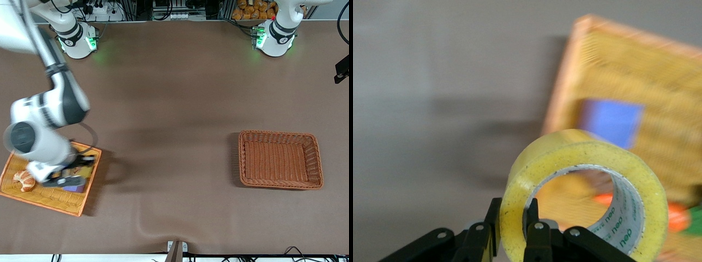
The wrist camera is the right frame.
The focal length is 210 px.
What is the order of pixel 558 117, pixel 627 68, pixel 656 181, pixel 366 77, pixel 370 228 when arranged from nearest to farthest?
pixel 656 181
pixel 558 117
pixel 627 68
pixel 366 77
pixel 370 228

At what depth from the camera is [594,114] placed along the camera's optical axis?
0.280 meters

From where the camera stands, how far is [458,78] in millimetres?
339

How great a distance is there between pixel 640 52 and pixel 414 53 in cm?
33.8

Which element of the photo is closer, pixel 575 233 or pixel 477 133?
pixel 575 233

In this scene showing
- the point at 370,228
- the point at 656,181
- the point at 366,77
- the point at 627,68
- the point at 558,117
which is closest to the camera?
the point at 656,181

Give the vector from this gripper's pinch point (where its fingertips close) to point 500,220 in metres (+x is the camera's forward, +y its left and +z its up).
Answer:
(-0.025, 0.007, 0.002)

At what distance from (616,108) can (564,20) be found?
0.162 m

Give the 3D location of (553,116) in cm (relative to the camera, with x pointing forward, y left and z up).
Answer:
(27.3, -3.1, 2.0)

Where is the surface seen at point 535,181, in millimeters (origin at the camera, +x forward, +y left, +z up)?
(135, -4, -31)

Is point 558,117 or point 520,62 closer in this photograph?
point 558,117

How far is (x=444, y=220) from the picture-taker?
369 millimetres

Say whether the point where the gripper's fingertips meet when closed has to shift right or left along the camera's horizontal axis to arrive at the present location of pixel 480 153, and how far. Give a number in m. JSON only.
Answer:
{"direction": "left", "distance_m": 0.069}

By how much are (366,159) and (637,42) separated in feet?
1.485

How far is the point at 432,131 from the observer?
1.147 ft

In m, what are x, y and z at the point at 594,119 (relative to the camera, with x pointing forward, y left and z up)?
(0.280, -0.088, 0.016)

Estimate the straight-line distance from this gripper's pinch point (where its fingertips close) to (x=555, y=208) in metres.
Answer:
0.174

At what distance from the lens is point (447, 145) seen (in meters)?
0.353

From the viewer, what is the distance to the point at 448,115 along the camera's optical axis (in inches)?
13.63

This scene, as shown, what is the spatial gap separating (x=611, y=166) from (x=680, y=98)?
29.2cm

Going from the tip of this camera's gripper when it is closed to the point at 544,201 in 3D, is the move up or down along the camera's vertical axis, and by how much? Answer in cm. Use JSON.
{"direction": "down", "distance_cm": 4.6}

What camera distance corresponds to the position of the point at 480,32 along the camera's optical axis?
0.329 meters

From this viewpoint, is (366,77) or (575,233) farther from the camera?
(366,77)

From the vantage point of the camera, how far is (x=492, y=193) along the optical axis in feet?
1.190

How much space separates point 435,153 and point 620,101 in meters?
0.316

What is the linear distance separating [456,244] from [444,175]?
271 mm

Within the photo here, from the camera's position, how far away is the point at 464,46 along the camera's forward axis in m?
0.332
